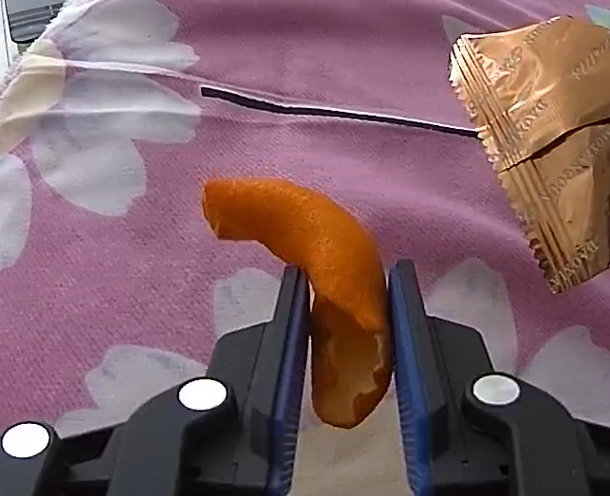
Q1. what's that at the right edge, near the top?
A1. a shiny copper-colored wrapper

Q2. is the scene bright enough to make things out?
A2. Yes, it's well lit and the main objects are easy to see.

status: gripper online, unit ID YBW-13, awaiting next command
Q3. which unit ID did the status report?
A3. The status reported unit ID YBW-13.

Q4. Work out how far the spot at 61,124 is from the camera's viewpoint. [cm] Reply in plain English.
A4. 19.2 cm.

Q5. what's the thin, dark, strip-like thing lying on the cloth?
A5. It's a narrow black strip, but I can't tell exactly what it's from.

